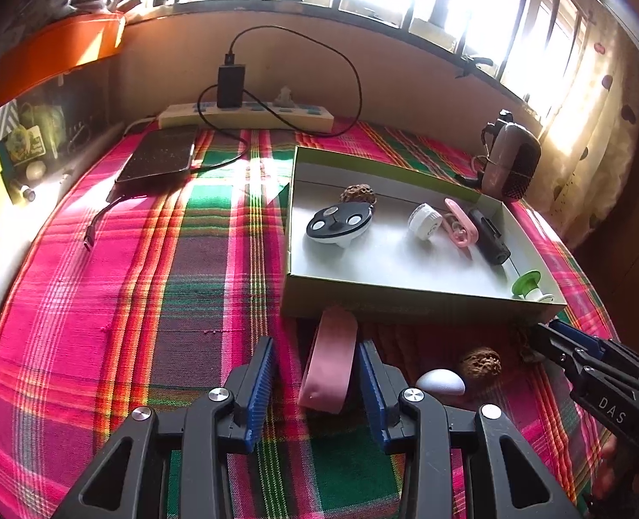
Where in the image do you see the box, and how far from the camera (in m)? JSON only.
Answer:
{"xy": [401, 301], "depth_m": 0.128}

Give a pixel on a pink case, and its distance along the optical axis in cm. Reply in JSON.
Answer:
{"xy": [330, 365], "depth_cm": 10.3}

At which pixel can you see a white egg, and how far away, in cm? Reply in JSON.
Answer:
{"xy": [441, 381], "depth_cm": 10.5}

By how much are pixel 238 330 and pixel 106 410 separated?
0.279ft

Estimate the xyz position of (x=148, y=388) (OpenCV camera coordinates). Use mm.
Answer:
(-81, 60, 95)

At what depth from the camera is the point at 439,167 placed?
38.4cm

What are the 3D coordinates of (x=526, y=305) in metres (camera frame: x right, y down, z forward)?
(0.144, 0.029, 0.141)

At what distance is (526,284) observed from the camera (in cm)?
18.5

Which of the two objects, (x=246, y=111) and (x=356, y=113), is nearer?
(x=246, y=111)

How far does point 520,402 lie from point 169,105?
1.984 feet

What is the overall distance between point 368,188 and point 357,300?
0.102 meters

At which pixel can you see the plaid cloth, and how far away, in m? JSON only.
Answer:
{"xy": [144, 308], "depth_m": 0.123}

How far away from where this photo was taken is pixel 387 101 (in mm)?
452

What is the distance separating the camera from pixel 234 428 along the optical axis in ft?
0.211

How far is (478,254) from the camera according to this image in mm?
223

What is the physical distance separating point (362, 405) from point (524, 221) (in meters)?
0.418

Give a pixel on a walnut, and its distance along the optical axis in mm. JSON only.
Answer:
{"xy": [481, 363], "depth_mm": 116}

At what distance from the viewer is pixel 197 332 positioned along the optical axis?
12.3 cm

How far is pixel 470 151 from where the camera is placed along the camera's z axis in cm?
54.9

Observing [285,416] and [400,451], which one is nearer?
[400,451]

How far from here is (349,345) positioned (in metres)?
0.111

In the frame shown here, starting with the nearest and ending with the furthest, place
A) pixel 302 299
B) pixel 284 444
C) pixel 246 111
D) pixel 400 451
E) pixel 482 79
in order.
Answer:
1. pixel 400 451
2. pixel 284 444
3. pixel 302 299
4. pixel 246 111
5. pixel 482 79
